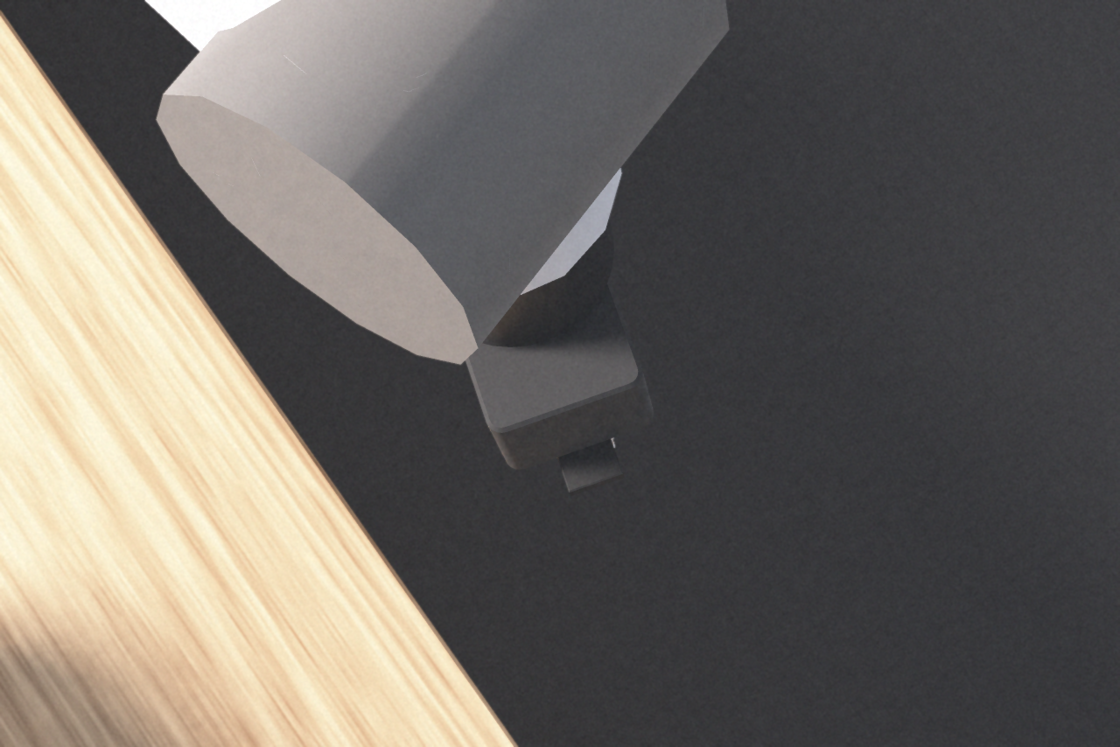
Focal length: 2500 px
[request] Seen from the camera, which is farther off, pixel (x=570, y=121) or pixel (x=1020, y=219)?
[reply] pixel (x=1020, y=219)
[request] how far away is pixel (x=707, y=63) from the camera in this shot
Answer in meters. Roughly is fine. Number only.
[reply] 2.1
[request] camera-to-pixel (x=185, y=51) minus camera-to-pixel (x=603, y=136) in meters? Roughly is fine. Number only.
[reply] 1.4
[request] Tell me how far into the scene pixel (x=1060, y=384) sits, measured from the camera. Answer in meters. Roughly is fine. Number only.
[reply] 2.0
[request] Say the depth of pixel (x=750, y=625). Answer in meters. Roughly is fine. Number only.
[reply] 1.9
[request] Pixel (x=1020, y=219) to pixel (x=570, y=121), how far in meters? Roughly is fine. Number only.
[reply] 1.5
